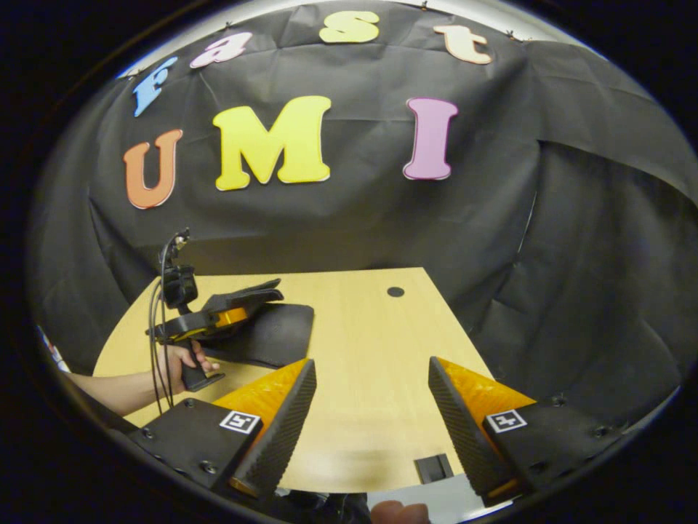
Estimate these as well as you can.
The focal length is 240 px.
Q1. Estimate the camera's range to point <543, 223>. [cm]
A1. 61.5 cm

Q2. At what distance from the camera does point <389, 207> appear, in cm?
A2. 67.5 cm

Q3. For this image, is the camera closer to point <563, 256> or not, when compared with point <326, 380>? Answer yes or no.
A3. no

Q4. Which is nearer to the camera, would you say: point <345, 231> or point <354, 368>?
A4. point <354, 368>

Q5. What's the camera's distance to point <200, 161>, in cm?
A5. 55.0 cm

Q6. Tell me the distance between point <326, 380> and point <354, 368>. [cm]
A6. 6.5 cm

